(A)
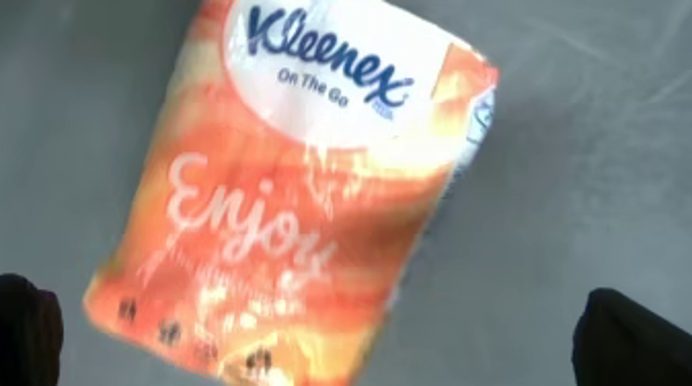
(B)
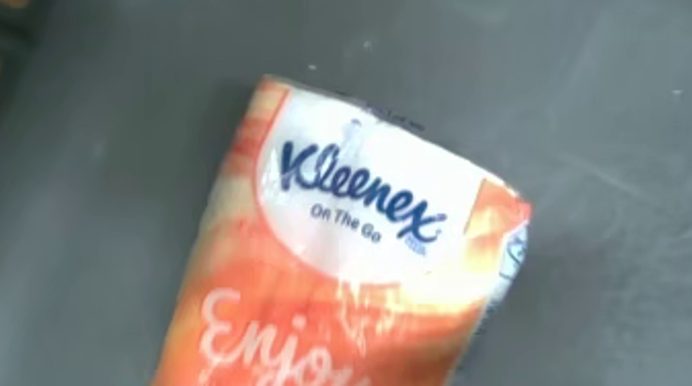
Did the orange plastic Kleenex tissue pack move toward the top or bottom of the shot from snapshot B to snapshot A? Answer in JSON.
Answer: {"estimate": "top"}
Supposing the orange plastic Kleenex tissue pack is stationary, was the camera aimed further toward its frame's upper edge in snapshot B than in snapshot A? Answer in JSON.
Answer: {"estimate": "yes"}
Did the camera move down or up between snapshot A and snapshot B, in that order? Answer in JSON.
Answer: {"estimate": "up"}
